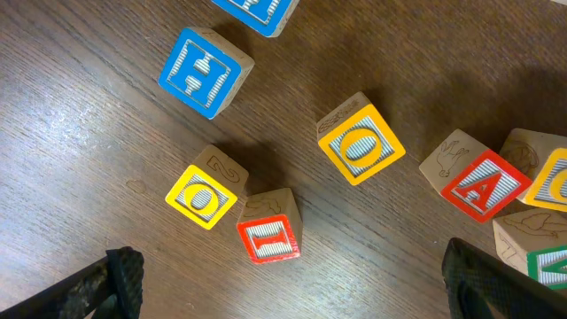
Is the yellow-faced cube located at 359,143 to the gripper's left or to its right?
right
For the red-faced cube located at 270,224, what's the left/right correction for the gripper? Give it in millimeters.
left by 7
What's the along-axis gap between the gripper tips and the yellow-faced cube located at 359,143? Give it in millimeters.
52
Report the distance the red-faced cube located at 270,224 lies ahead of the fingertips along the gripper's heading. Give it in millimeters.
54
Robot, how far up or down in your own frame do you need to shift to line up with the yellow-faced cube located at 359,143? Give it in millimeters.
up by 21
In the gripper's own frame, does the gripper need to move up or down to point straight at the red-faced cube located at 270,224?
down
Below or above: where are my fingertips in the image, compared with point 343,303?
above
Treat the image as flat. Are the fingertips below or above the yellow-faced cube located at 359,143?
below
